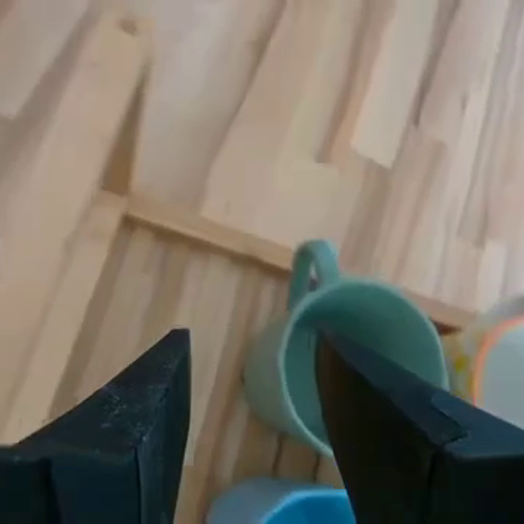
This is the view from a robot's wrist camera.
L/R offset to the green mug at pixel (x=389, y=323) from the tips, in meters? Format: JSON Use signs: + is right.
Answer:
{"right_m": 0.086}
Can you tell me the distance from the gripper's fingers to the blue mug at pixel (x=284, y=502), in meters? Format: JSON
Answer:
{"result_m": 0.163}
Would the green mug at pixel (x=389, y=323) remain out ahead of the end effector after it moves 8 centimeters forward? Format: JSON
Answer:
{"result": true}
